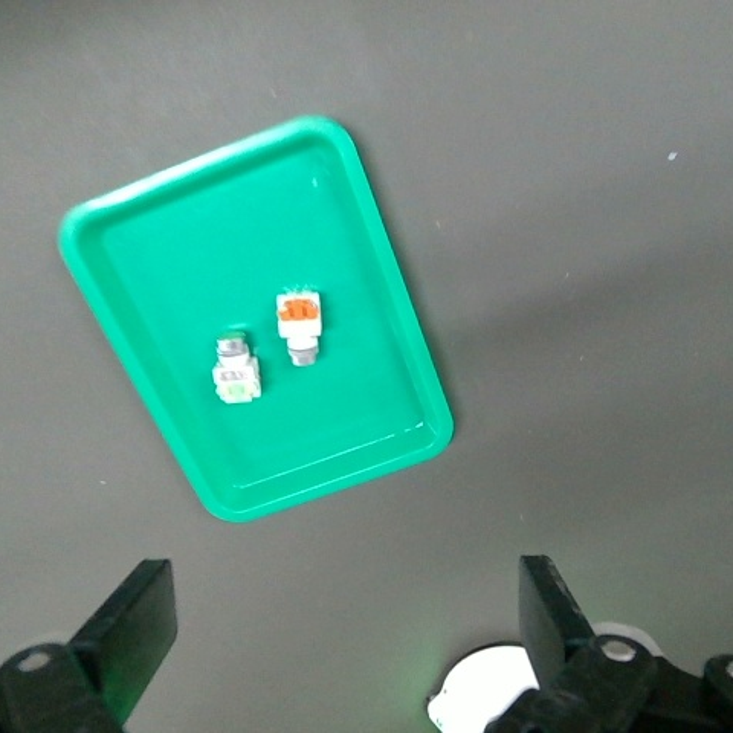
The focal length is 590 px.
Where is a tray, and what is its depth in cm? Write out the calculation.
Position in the image: (179, 258)
Edges: (193, 160), (320, 495)
Apparent span = √((320 - 193)² + (495 - 160)²) = 358 px
Physical span ≈ 33.2 cm
Distance from the camera = focal length × physical span / apparent span = 590 × 33.2 / 358 = 54.7 cm
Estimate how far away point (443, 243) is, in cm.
53.6
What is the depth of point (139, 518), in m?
0.627
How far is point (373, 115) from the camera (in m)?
0.494
